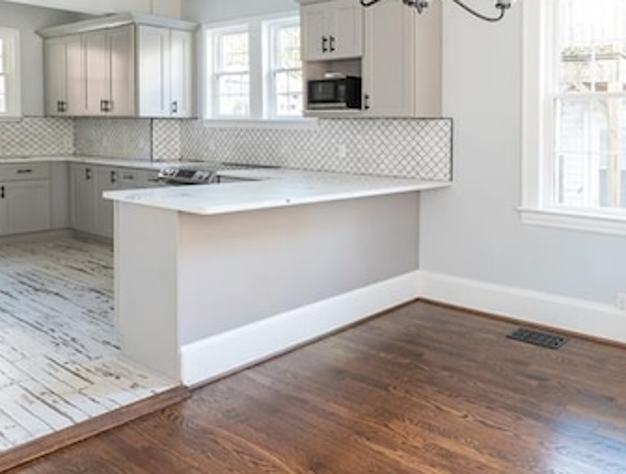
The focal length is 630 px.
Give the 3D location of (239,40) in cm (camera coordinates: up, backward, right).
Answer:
(196, -625, -71)

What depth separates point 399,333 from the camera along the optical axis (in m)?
4.01

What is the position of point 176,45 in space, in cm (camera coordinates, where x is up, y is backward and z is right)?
(195, -649, -136)

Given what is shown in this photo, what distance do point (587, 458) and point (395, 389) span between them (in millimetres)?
1009

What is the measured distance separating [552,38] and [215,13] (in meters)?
3.71

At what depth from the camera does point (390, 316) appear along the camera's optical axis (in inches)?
171

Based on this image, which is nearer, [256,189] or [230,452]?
[230,452]

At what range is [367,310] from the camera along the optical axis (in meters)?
4.33

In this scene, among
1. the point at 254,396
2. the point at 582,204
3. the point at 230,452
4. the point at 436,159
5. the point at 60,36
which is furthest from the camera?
the point at 60,36

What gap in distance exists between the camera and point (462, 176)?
4344mm

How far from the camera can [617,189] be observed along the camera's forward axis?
11.9 ft

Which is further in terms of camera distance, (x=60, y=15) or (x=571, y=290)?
(x=60, y=15)

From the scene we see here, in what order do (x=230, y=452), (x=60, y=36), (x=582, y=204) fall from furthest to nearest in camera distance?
1. (x=60, y=36)
2. (x=582, y=204)
3. (x=230, y=452)

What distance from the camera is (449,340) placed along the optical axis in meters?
3.84

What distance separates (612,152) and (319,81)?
2.20m

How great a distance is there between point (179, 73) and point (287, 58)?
1.39 meters

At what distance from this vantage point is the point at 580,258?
378 cm

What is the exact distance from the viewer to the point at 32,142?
7.77m

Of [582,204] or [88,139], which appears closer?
[582,204]

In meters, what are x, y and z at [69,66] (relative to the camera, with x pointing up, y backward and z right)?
(1.90, -7.25, -2.64)

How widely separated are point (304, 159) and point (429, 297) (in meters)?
1.72

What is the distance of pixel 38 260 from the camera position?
21.0 feet

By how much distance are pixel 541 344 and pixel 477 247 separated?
34.8 inches
